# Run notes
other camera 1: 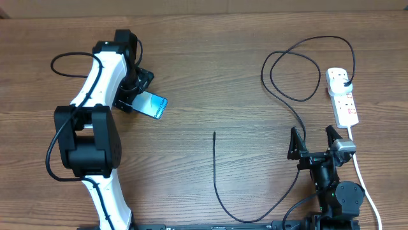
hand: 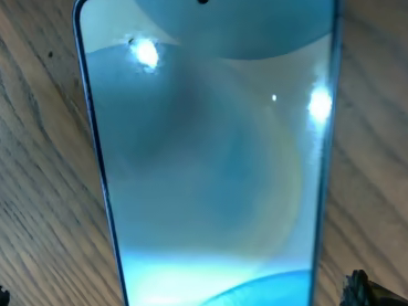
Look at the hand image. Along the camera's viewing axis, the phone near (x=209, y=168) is 12 centimeters out.
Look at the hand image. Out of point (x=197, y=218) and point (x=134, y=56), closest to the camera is point (x=134, y=56).
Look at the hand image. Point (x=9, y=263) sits 14 centimeters from the camera.
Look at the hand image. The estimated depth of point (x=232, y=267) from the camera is 13 centimeters.
